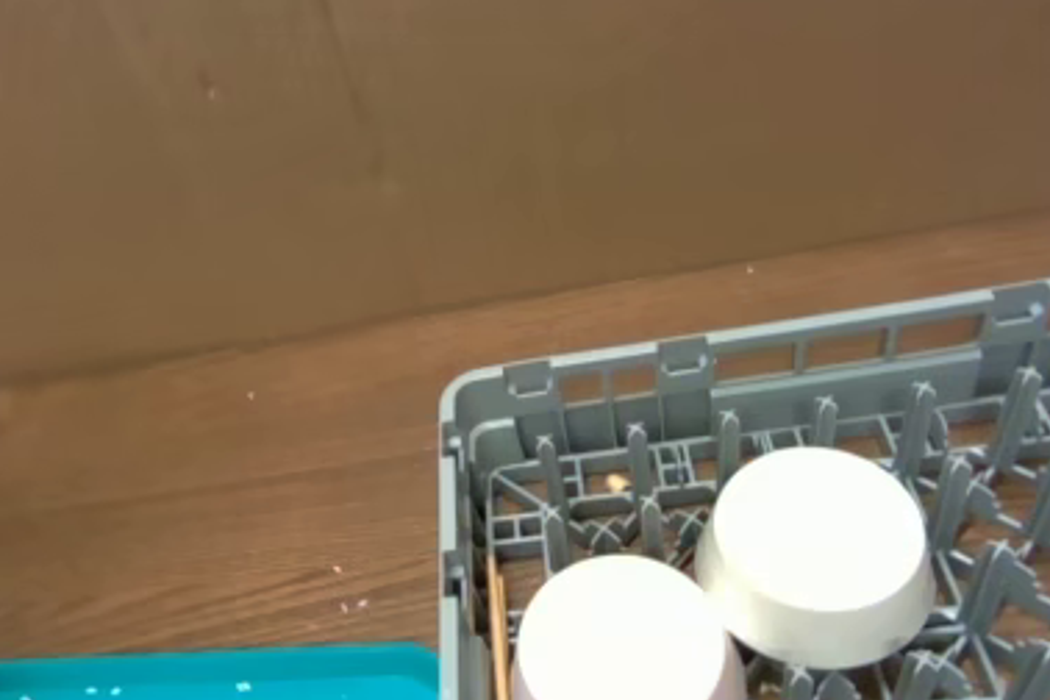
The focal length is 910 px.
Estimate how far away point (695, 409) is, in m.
0.58
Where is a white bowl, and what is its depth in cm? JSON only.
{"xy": [626, 665], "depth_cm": 42.4}
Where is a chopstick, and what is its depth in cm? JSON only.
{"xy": [498, 587], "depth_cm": 55.8}
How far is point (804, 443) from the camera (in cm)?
57.6
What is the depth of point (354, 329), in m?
0.80
